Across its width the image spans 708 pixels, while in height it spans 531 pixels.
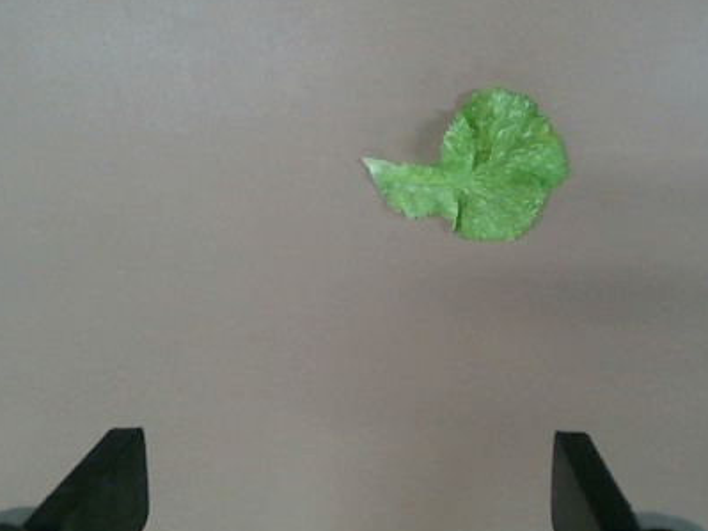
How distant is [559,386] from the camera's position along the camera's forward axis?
63.1 centimetres

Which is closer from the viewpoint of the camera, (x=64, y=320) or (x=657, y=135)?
(x=657, y=135)

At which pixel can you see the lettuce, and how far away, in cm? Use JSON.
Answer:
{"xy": [476, 169], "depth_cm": 57.9}

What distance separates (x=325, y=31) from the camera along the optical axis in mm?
569

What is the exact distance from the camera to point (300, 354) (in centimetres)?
64.0

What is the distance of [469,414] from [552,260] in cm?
16.3

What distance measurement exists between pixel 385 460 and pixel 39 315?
13.60 inches

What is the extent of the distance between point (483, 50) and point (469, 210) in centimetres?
13.6

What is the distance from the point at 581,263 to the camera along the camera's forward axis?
0.602 m

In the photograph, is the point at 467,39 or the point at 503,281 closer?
the point at 467,39

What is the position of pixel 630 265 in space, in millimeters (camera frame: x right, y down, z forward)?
(246, 0, 599)

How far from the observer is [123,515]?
0.478 feet

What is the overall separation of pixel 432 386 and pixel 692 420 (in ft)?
0.800

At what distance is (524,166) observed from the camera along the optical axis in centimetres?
57.3

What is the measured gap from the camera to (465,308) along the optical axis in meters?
0.619

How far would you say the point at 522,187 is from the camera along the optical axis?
22.79 inches

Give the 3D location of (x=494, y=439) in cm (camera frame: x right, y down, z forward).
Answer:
(13.1, 16.1, 64.7)

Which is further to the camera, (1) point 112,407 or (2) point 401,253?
(1) point 112,407
